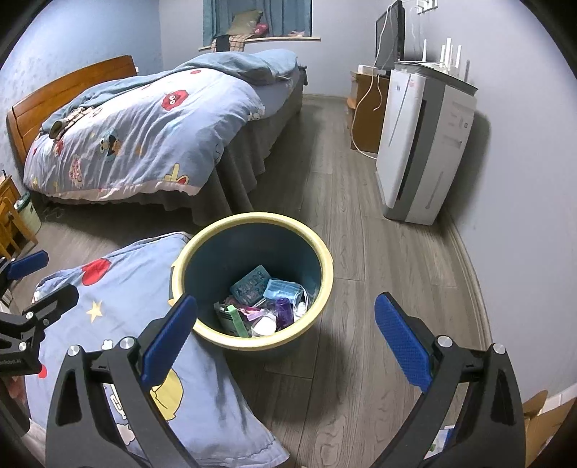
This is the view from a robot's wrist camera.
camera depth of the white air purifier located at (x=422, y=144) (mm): 575
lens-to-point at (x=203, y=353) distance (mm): 276
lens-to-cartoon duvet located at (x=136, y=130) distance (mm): 482
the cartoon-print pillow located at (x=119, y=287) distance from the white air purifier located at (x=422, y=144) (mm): 899
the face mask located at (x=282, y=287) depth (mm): 480
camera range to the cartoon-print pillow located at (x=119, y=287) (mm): 338
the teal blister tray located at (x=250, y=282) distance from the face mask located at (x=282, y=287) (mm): 80
